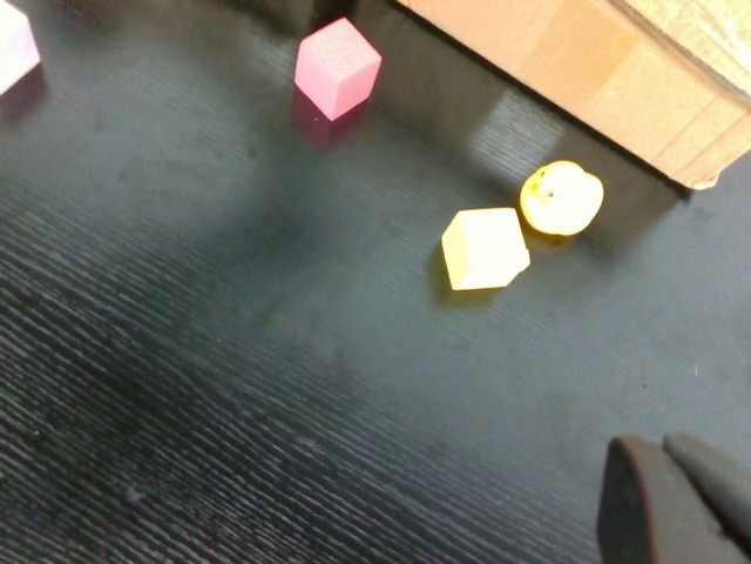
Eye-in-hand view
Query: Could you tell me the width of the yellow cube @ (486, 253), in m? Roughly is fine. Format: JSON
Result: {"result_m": 0.05}
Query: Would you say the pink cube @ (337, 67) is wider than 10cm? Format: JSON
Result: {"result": false}
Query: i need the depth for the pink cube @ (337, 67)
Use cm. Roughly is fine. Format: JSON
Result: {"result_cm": 43}
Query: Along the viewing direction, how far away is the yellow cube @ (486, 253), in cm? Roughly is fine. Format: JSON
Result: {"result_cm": 40}
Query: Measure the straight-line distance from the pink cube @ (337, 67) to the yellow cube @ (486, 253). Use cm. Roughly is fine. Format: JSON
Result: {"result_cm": 14}
